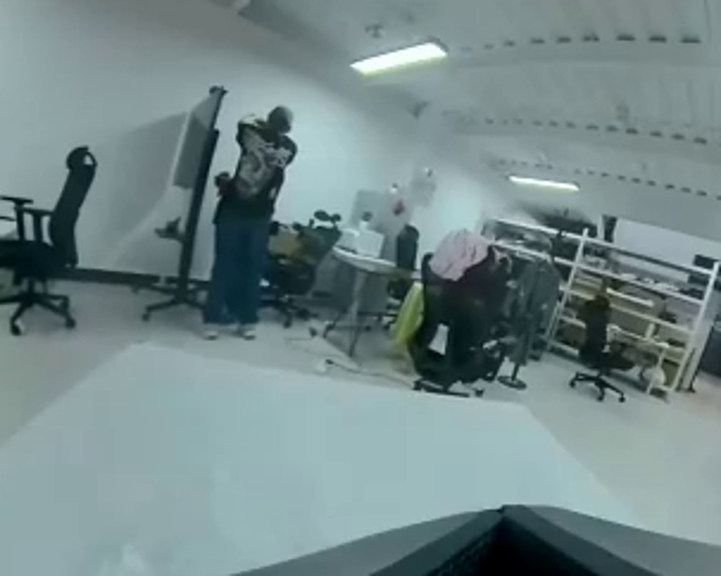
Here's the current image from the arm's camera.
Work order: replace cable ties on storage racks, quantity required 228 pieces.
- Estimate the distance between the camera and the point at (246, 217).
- Roughly 2.77 m from the viewpoint.
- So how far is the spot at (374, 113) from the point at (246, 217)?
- ~2.37 m
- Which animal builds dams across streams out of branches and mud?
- Beavers build dams out of branches and mud.
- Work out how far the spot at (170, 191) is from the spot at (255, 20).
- Roughly 1.82 m.
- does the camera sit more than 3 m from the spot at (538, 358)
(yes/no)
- yes
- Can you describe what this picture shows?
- It shows a white-walled workroom with a large white surface in front, a standing figure in a dark top and blue trousers, chairs, a heap of clothing and metal shelving.
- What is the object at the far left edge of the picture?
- A black office chair.
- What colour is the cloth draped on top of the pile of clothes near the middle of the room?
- The cloth is pink.
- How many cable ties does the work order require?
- The work order requires 228 pieces.
